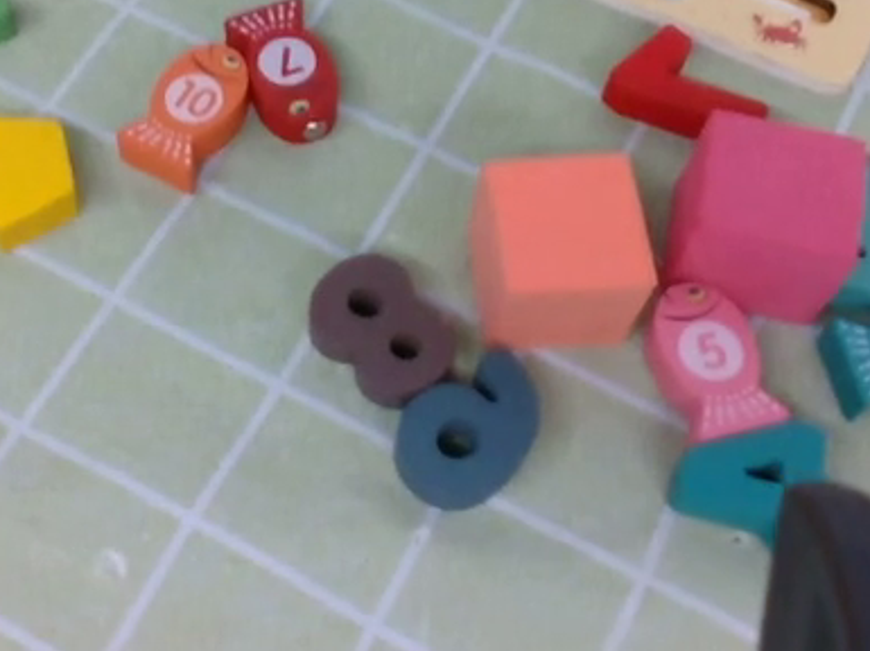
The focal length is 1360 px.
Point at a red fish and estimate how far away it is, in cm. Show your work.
Pixel: (294, 66)
Edges: (252, 87), (330, 55)
Size in the image = √((330 − 252)² + (87 − 55)²) = 84 px
Actual size ≈ 2.2 cm
Depth = focal length × actual size / size in the image = 1360 × 2.2 / 84 = 35.6 cm
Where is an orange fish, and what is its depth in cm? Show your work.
Pixel: (193, 118)
Edges: (147, 173), (238, 52)
Size in the image = √((238 − 147)² + (173 − 52)²) = 151 px
Actual size ≈ 4.0 cm
Depth = focal length × actual size / size in the image = 1360 × 4.0 / 151 = 36.0 cm
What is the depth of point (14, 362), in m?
0.328
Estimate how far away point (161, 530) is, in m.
0.309
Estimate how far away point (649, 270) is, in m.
0.307
